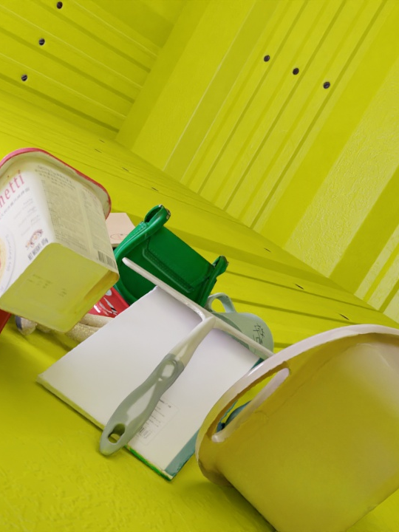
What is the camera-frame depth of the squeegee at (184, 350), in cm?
63.2
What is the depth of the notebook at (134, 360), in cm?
65.8
